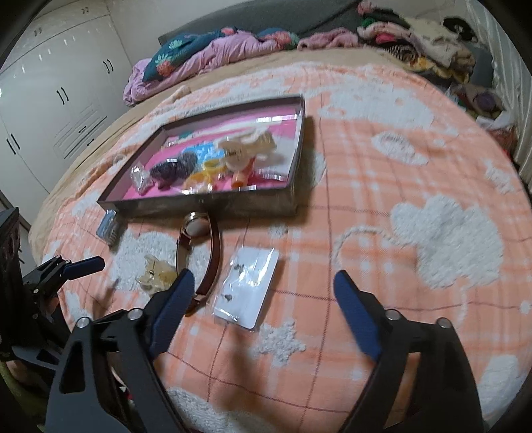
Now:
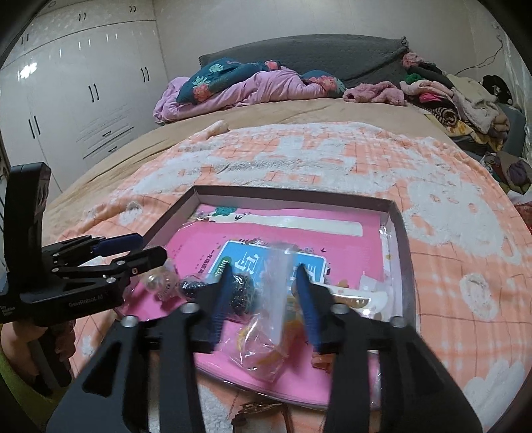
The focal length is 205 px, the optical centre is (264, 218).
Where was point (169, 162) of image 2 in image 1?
[144, 126]
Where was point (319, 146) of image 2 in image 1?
[262, 84]
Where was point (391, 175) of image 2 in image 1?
[319, 89]
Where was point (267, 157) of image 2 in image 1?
[218, 99]
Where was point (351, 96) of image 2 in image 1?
[304, 45]
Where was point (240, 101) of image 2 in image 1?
[202, 68]
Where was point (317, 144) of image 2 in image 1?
[261, 83]
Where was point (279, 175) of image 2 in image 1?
hidden
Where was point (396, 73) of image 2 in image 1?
[352, 21]
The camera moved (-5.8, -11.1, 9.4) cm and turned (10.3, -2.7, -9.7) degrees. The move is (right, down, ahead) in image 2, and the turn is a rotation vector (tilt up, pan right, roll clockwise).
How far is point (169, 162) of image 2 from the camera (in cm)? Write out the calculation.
In image 1: (144, 126)
Lens distortion: too large to triangulate
Depth by eye ≈ 55.6 cm
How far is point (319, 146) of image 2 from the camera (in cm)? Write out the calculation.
In image 1: (262, 84)
Lens distortion: too large to triangulate
Depth by eye ≈ 47.2 cm
